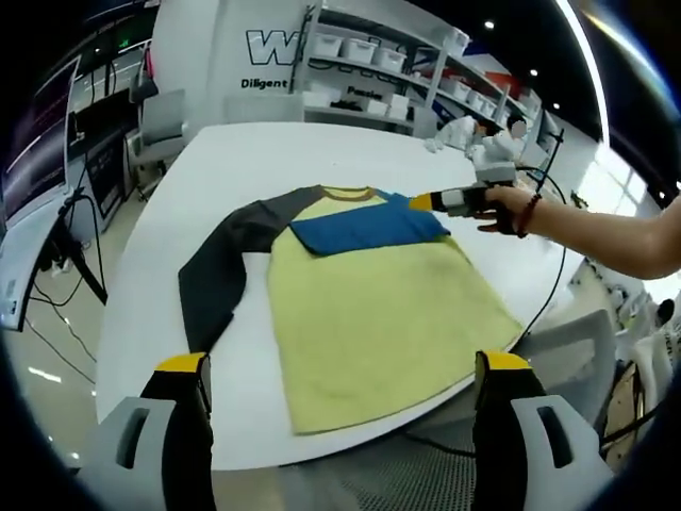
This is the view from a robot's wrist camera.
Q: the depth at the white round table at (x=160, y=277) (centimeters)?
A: 23.6
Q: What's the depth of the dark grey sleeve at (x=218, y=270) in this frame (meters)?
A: 0.262
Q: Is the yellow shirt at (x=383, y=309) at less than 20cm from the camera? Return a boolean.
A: False
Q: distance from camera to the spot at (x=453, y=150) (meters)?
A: 1.294
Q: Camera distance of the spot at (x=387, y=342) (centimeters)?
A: 24.7
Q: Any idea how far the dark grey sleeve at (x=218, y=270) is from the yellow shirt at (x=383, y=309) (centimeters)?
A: 22.1
